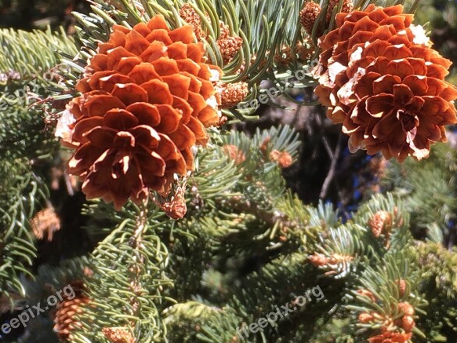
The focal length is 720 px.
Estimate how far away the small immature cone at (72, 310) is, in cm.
33.4
